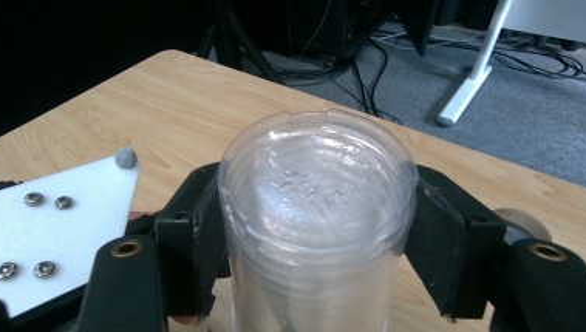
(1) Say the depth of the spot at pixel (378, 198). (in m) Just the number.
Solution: 0.09
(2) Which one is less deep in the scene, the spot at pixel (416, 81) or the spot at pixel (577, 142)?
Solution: spot at pixel (577, 142)
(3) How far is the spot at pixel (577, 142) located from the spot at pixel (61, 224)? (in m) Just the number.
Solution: 1.57
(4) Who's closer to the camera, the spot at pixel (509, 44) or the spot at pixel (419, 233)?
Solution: spot at pixel (419, 233)
